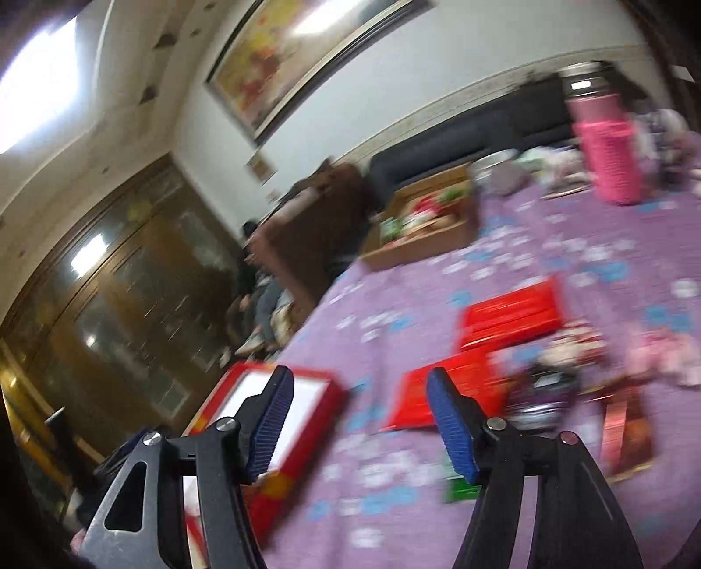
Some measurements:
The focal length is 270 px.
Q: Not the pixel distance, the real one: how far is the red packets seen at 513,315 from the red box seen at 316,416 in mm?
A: About 206 millimetres
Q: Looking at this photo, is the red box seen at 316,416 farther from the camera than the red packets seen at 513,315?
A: Yes
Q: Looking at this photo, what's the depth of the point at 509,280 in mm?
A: About 257 millimetres
